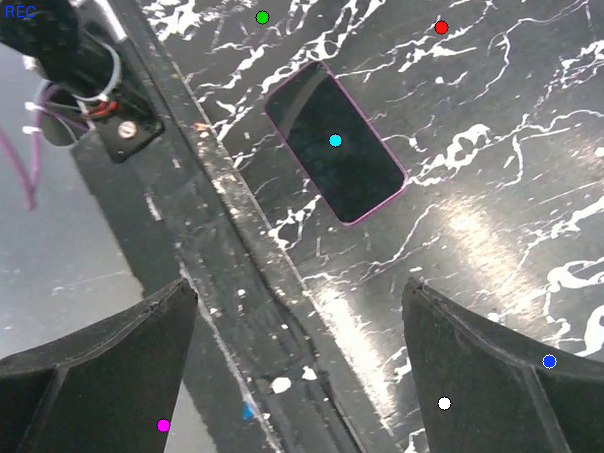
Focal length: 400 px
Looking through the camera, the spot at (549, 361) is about 7.4 cm away.
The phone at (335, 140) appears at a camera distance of 36.2 cm.
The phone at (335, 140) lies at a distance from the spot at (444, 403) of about 28.7 cm.
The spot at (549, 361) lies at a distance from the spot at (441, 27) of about 34.7 cm.
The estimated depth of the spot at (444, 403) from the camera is 10.4 cm.
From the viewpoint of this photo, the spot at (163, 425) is 11.4 cm away.
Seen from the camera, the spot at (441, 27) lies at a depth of 34.9 cm.
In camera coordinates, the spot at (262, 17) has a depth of 39.8 cm.
